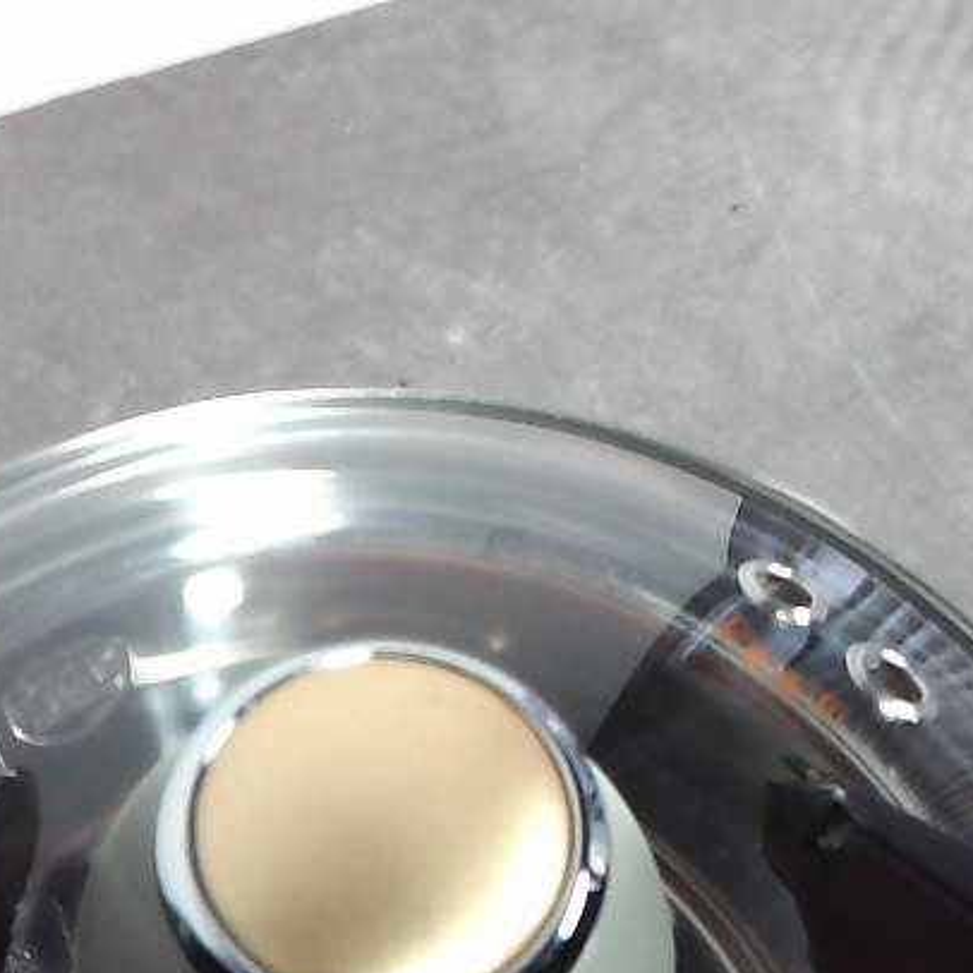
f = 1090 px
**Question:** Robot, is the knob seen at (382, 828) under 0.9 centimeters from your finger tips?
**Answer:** no

